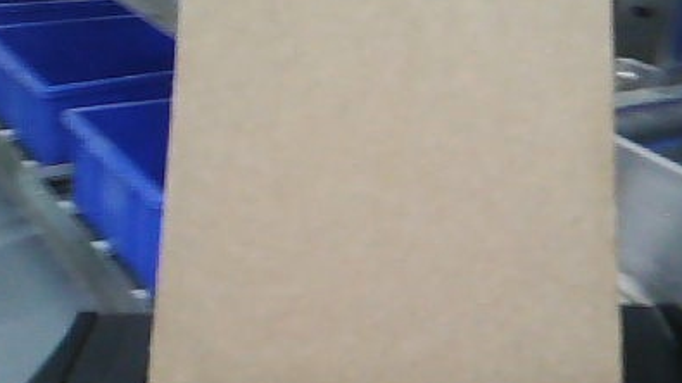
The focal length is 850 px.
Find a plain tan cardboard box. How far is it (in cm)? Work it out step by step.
Location: (387, 349)
Edge pixels: (171, 160), (610, 160)
Span in pixels = 610 - 171 = 439 px
Actual span ~ 4.7 cm
Depth = focal length * actual span / span in pixels = 850 * 4.7 / 439 = 9.1 cm
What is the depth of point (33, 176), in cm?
137.6
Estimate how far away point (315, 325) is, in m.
0.09
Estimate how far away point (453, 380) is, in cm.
8.8
